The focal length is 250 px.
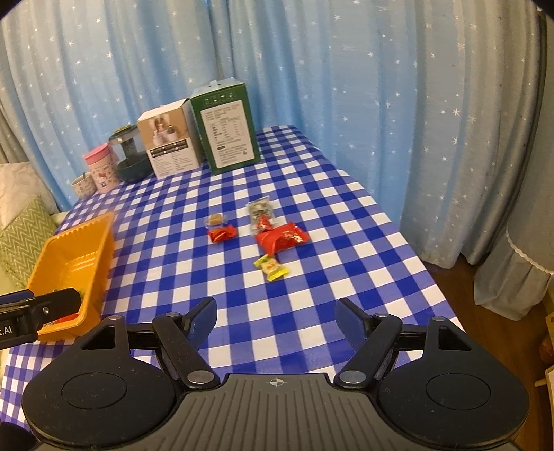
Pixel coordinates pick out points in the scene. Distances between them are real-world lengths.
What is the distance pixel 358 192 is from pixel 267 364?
0.354 metres

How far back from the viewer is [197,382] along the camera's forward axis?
5.4 cm

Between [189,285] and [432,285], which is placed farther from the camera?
[189,285]

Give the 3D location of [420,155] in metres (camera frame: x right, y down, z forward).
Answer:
(0.574, -0.337, 0.885)

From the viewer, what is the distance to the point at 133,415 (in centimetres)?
3.9

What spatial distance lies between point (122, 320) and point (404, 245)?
37.5cm

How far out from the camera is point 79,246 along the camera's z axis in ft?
1.477

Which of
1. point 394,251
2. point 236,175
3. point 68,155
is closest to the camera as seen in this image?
point 394,251

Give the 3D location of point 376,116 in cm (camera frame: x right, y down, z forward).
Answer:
(35.4, -44.0, 79.6)

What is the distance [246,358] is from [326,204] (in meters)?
0.301

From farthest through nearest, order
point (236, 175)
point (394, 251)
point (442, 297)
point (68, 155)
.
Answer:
point (68, 155) → point (236, 175) → point (394, 251) → point (442, 297)

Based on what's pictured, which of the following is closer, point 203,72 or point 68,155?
point 203,72

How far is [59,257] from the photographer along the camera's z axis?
435mm

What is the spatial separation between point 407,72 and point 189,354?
1.000 meters

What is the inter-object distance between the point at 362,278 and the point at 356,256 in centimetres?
4.1

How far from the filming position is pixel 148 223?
50.6 centimetres

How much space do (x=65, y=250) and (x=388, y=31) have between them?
112.0 centimetres

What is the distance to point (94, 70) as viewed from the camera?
663 millimetres

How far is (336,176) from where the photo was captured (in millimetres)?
520

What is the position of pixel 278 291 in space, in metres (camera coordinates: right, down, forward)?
(0.002, 0.068, 0.341)

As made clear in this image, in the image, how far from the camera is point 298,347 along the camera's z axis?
0.278m

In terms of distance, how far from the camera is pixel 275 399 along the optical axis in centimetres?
5.0
